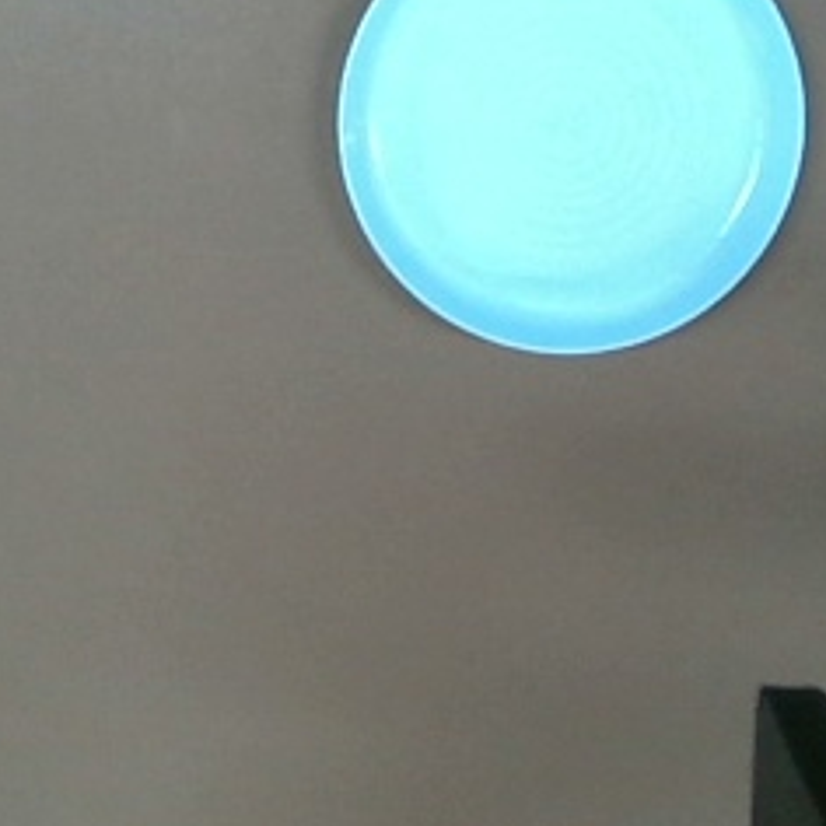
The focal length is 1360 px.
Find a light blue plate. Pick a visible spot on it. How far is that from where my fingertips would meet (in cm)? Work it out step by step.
Where the fingertips would meet: pixel (353, 762), depth ≈ 16.4 cm
Light blue plate: pixel (572, 78), depth ≈ 55.3 cm
Forward = object depth - fingertip depth = 55.3 - 16.4 = 38.9 cm
Right of the fingertips ≈ 6.5 cm
Down from the fingertips ≈ -13.2 cm
Distance = √(forward² + right² + down²) = √(38.9² + 6.5² + (-13.2)²) = 41.6 cm
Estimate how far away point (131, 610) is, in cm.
59.5
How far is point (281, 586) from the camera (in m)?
0.592
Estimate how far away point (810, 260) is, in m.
0.567
